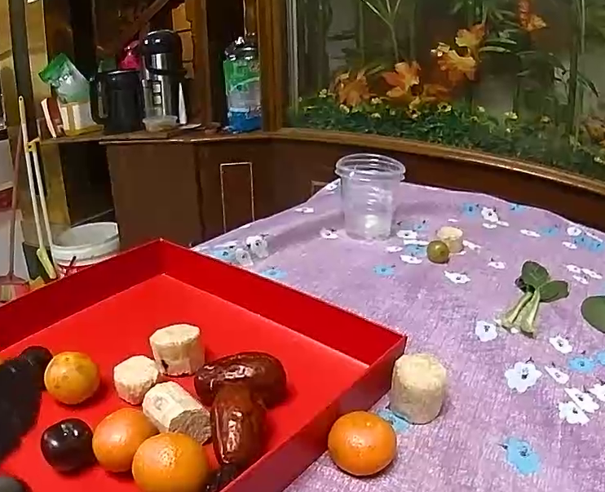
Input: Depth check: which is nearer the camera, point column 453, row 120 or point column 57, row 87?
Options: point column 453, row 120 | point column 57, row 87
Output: point column 453, row 120
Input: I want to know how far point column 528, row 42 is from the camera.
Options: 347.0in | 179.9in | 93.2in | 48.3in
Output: 48.3in
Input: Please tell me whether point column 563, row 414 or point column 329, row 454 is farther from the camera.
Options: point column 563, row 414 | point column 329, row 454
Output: point column 563, row 414
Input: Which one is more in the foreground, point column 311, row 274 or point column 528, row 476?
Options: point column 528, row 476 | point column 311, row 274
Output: point column 528, row 476
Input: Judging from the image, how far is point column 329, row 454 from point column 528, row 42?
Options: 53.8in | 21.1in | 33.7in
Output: 53.8in
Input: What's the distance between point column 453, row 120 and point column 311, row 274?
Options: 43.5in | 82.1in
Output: 43.5in
